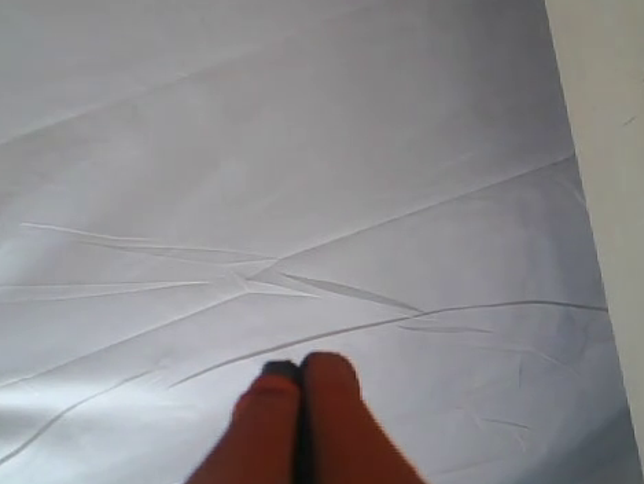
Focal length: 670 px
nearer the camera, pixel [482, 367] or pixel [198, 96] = pixel [198, 96]
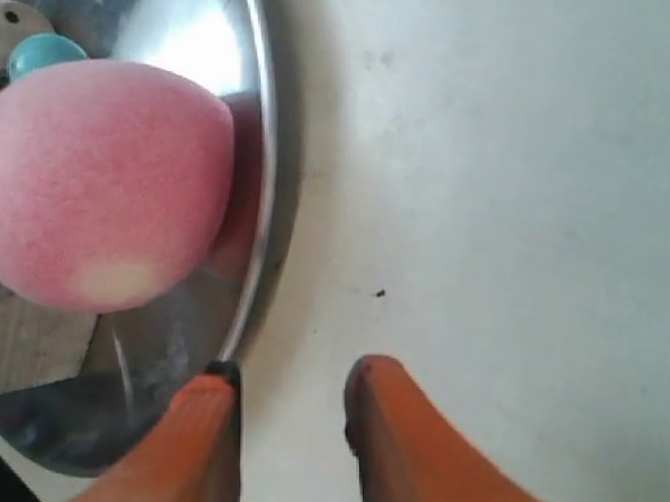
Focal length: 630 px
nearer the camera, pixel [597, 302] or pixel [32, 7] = pixel [597, 302]
